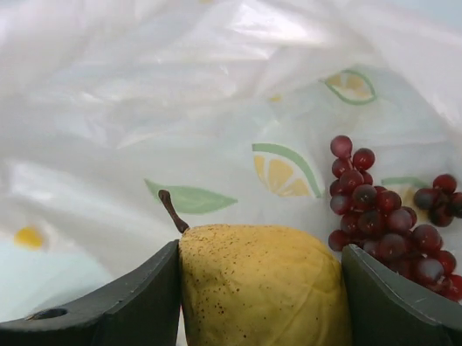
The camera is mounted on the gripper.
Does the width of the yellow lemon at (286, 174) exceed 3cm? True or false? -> true
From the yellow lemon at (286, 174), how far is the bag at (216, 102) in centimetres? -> about 10.7cm
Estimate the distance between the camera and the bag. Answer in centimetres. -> about 35.9cm
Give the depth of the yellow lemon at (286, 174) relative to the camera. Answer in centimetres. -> about 33.8cm
